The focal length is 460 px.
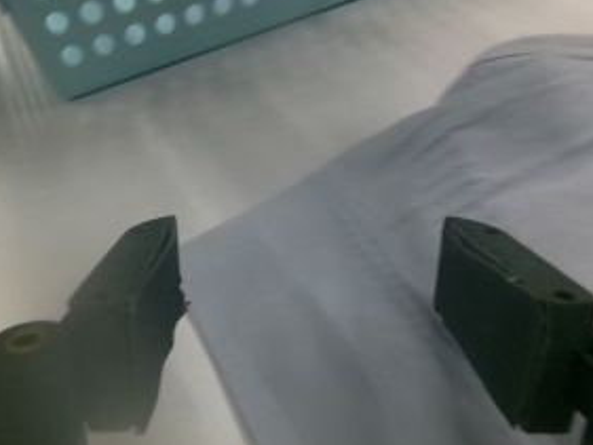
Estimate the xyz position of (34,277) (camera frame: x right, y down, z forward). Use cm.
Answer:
(-9.3, 1.9, 15.6)

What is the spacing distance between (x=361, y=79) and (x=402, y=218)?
0.272 feet

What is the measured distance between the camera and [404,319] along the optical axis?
0.465 feet

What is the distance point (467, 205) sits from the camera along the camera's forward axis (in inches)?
6.61

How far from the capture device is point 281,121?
20.0 cm

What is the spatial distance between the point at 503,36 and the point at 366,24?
0.07 m

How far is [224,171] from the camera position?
0.600 ft

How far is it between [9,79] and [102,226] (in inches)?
5.03

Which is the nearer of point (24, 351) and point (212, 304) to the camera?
point (24, 351)

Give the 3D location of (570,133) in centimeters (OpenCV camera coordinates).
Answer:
(10.9, -3.5, 18.8)

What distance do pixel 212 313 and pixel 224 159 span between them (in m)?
0.07

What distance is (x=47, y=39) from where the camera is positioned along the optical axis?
189mm

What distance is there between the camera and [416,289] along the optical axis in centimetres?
14.8

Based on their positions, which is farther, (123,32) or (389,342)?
(123,32)

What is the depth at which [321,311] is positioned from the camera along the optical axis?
0.474ft

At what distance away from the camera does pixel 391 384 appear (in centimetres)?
13.0

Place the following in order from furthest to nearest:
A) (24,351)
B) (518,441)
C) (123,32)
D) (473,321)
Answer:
(123,32) > (518,441) > (473,321) > (24,351)

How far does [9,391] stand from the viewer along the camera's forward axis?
0.06 meters

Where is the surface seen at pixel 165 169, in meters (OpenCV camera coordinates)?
(-0.054, -0.022, 0.185)

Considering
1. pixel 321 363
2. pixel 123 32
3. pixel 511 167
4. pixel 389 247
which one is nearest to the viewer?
pixel 321 363

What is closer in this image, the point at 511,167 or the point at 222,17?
the point at 511,167

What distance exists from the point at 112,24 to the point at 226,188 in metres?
0.10

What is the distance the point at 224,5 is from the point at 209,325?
0.16 meters
